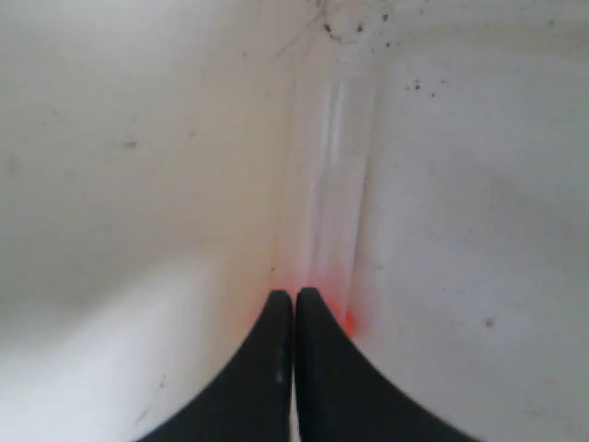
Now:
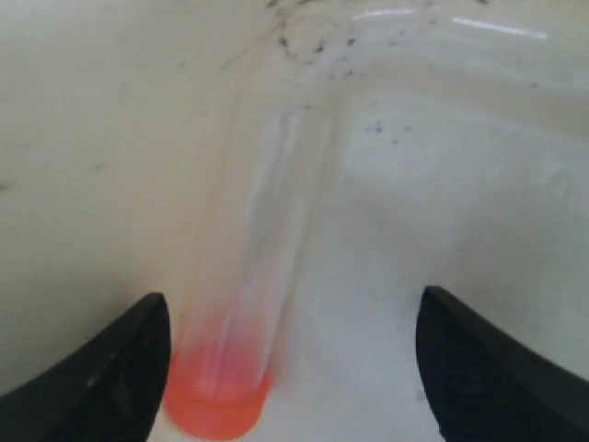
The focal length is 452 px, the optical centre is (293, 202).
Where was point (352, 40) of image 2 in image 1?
[386, 16]
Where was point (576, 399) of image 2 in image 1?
on the gripper
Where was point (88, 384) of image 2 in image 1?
on the gripper
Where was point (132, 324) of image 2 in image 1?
on the gripper
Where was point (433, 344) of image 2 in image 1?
on the gripper
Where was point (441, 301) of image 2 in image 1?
on the gripper
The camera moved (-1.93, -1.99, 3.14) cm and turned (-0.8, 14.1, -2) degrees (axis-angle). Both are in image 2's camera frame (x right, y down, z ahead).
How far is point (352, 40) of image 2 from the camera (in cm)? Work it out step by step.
In image 1: (386, 16)
Lens distortion: small
Corrected for the turn = (386, 16) rotated by (0.8, -14.1, 2) degrees = (280, 14)
Disparity in x = 280 − 352 = -72 px
Pixels from centre = 280 − 293 = -13 px
Depth = (focal length × move right − pixels from centre × move ahead) / disparity = (452 × (-1.93) − (-13) × 3.14) / (-72) = (-872.36 − (-40.82)) / (-72) = -831.54 / (-72) = 11.5 cm
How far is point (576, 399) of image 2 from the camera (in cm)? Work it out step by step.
In image 1: it moves with the camera, so can't triangulate
Depth ≈ 7.1 cm
